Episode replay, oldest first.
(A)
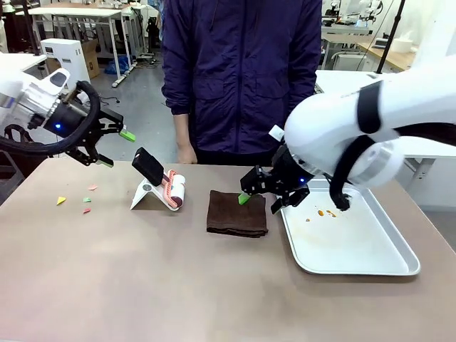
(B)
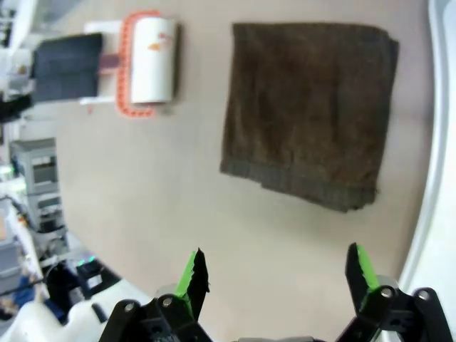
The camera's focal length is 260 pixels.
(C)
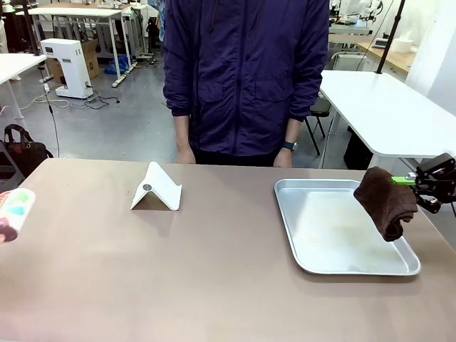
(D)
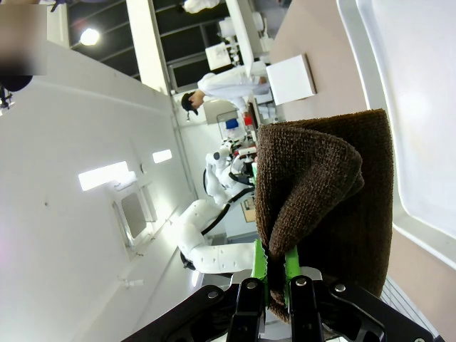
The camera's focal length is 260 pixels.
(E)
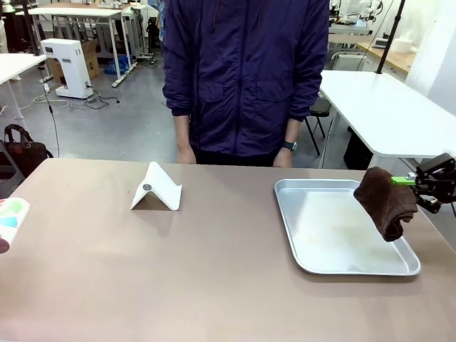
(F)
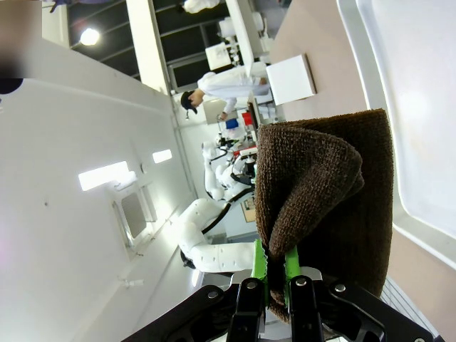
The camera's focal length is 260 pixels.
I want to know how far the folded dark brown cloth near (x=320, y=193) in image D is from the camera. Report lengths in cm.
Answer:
Somewhere near 11.3 centimeters.
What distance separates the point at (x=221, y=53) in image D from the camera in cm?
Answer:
472.0 centimeters or so.
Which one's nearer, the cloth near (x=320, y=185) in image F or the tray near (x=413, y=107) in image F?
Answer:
The cloth is the nearer one.
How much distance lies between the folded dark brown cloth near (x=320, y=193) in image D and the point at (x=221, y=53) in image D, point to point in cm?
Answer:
Somewhere around 522.7 centimeters.
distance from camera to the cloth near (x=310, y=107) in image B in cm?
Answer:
Around 21.2 centimeters.
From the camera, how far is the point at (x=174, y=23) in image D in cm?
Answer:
Close to 526.1 centimeters.
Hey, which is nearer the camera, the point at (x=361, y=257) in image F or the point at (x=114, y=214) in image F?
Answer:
The point at (x=361, y=257) in image F, it seems.
